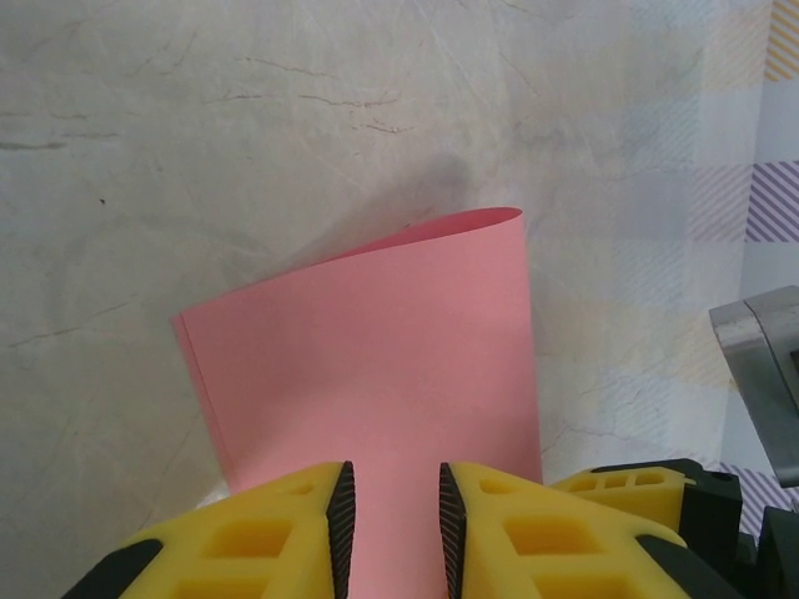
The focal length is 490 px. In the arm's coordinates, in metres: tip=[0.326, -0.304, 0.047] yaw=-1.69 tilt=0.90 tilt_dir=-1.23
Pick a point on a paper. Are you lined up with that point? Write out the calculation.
Paper: at (373, 336)
Where the gripper would land if lowered straight down: (316, 454)
Error right in the picture ≈ 0.013 m
Error up in the picture ≈ 0.026 m
Picture right, in the arm's axes = (cos(yaw), sin(yaw)) = (cos(-1.69), sin(-1.69)) = (-0.119, -0.993)
Picture up, in the arm's axes = (-sin(yaw), cos(yaw)) = (0.993, -0.119)
Move = error right × picture right + error up × picture up = 0.013 × (-0.119, -0.993) + 0.026 × (0.993, -0.119) = (0.024, -0.016) m
New position = tip + move = (0.326, -0.304) + (0.024, -0.016) = (0.350, -0.320) m
Distance to move = √(0.024² + (-0.016)²) = 0.029 m
Lined up (within 0.02 m)? 0.029 ≥ 0.02, so no
